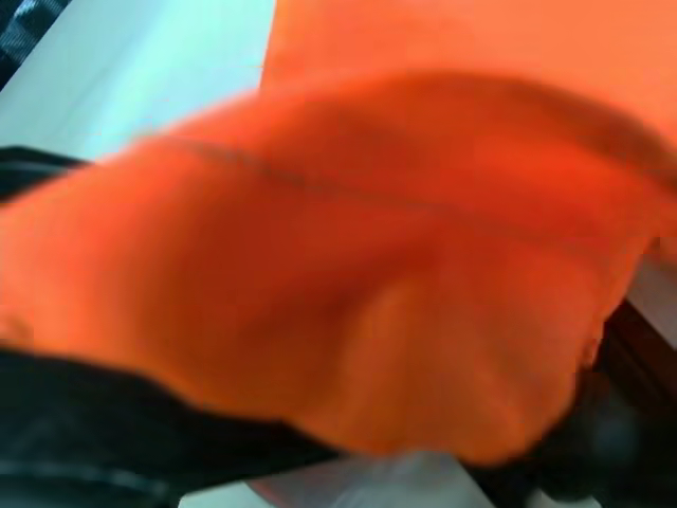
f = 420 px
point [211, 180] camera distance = 0.079 meters
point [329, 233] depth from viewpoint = 0.081 meters
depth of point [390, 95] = 0.093 meters
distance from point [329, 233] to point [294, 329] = 0.019 meters
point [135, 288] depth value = 0.070 meters
